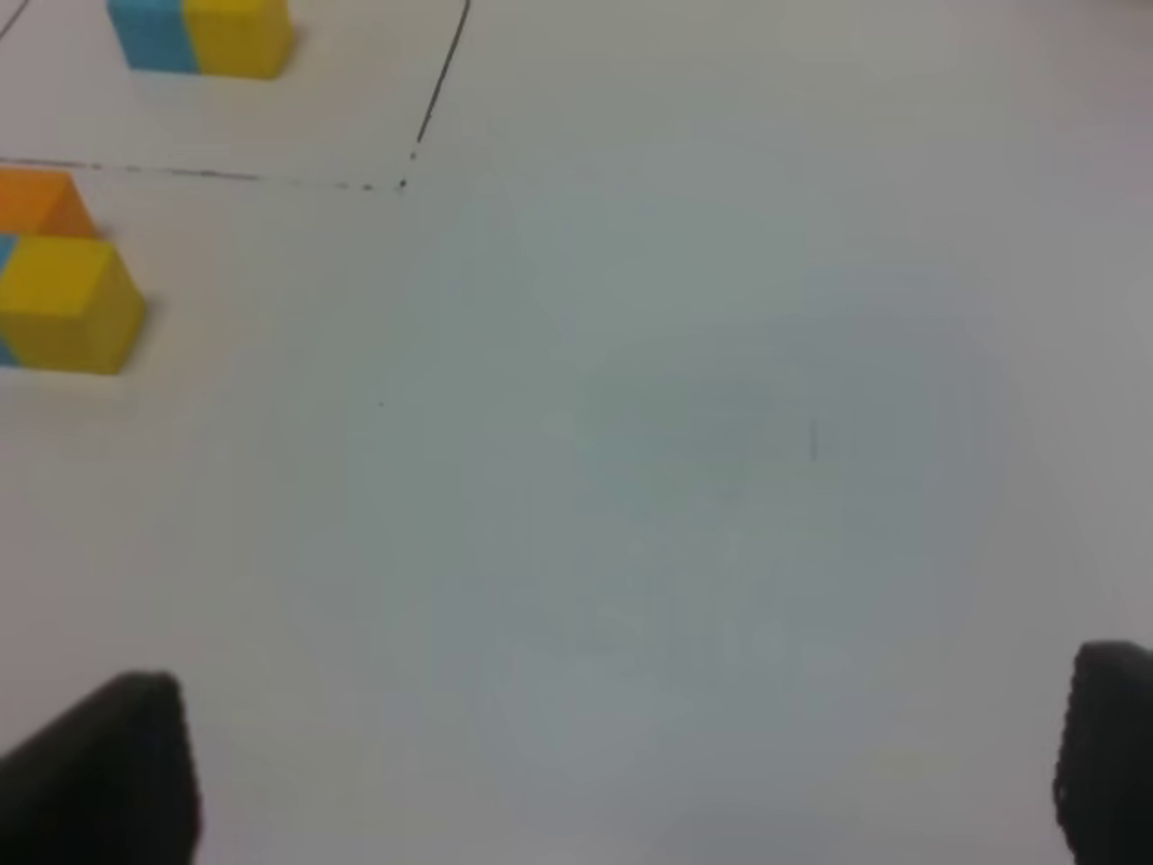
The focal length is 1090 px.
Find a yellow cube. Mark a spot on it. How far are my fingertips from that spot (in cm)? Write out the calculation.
Where the fingertips would meet: at (603, 707), depth ~ 12.0 cm
Yellow cube: at (69, 298), depth ~ 43.2 cm
Ahead = object depth - fingertip depth = 43.2 - 12.0 = 31.2 cm
Right of the fingertips ~ -20.2 cm
Down from the fingertips ~ -8.3 cm
Distance = sqrt(ahead**2 + right**2 + down**2) = sqrt(31.2**2 + (-20.2)**2 + (-8.3)**2) = 38.1 cm
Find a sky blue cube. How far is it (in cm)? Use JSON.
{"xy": [166, 27], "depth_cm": 56.4}
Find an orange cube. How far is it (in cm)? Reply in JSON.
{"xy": [42, 202], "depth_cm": 46.4}
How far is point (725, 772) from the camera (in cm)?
35.1
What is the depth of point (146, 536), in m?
0.41
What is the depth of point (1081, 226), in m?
0.51
